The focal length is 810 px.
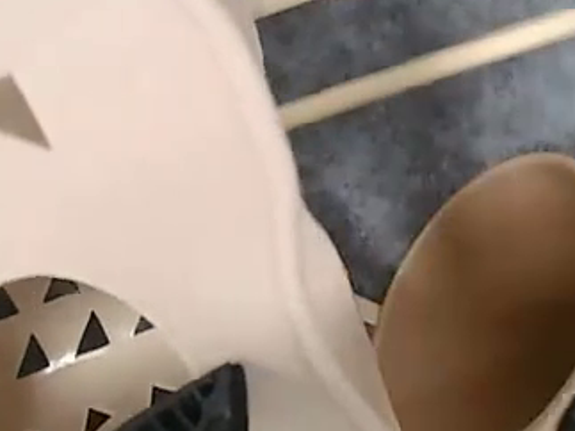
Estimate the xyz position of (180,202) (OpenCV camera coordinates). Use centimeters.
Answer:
(-1.5, -0.2, 11.4)

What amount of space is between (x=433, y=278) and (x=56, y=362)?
9.9cm

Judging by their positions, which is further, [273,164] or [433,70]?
[433,70]

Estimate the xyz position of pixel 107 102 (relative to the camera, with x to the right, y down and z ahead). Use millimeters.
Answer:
(-23, -15, 106)

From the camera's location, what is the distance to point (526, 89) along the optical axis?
20.6 cm

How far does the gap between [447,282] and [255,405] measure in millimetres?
94

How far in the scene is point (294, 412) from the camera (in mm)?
133

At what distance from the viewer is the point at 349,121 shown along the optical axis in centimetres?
19.9

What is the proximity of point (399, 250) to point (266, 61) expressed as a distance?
0.060 m

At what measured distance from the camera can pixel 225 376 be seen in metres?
0.123

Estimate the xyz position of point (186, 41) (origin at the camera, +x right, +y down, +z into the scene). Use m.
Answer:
(-0.013, -0.022, 0.102)

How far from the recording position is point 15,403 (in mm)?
201

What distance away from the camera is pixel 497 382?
0.211 meters

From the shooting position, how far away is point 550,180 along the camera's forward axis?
195 millimetres

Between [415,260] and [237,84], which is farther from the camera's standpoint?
[415,260]

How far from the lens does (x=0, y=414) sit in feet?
0.658

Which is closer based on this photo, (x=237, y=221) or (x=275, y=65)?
(x=237, y=221)

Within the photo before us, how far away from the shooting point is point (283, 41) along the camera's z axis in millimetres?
191

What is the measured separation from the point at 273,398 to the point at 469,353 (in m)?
0.097

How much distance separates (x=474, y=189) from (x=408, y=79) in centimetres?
3.3

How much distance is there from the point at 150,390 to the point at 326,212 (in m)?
0.063
